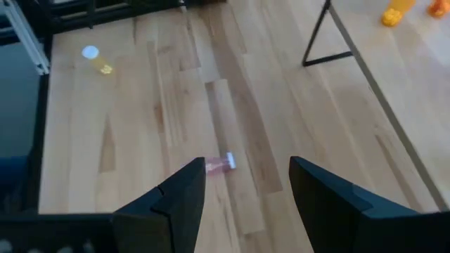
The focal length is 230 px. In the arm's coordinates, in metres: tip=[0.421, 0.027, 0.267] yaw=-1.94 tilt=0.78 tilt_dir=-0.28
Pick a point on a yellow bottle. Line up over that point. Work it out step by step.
Yellow bottle: at (91, 53)
Going straight down, the gripper lands at: (251, 209)
Offset right in the image ≈ -0.283 m
Offset up in the image ≈ 0.263 m
Image right, in the arm's axes = (cos(yaw), sin(yaw)) = (cos(-1.94), sin(-1.94)) = (-0.361, -0.933)
Image up, in the arm's axes = (-sin(yaw), cos(yaw)) = (0.933, -0.361)
Move = offset right · image right + offset up · image up = -0.283 · (-0.361, -0.933) + 0.263 · (0.933, -0.361) = (0.348, 0.169) m
Goal = tip + move = (0.421, 0.027) + (0.348, 0.169) = (0.769, 0.196) m
Distance to move = √(0.348² + 0.169²) = 0.387 m
Lined up before moving (within 0.02 m)? 0.387 ≥ 0.02, so no
